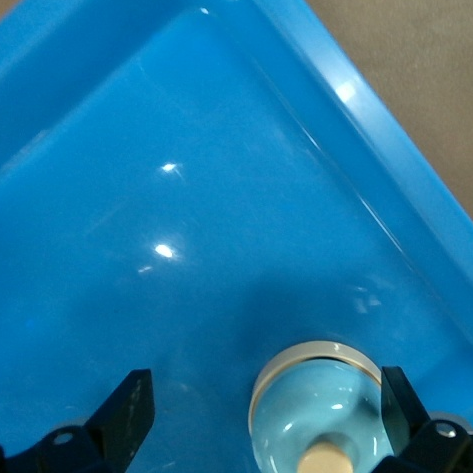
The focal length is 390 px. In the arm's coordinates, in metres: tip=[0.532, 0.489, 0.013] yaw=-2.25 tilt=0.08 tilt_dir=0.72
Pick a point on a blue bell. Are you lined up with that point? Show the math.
Blue bell: pixel (315, 412)
Going straight down, the gripper lands at: (267, 371)
Offset right in the picture ≈ 0.020 m
Offset up in the picture ≈ -0.008 m
Picture right, in the arm's axes = (cos(yaw), sin(yaw)) = (cos(-2.25), sin(-2.25)) = (-0.628, -0.778)
Picture up, in the arm's axes = (-sin(yaw), cos(yaw)) = (0.778, -0.628)
Move = offset right · picture right + offset up · picture up = 0.020 · (-0.628, -0.778) + (-0.008) · (0.778, -0.628) = (-0.019, -0.011) m
Target = tip + move = (0.532, 0.489) + (-0.019, -0.011) = (0.513, 0.478) m
Length of the move = √((-0.019)² + (-0.011)²) = 0.022 m
Lined up (within 0.02 m)? 0.022 ≥ 0.02, so no
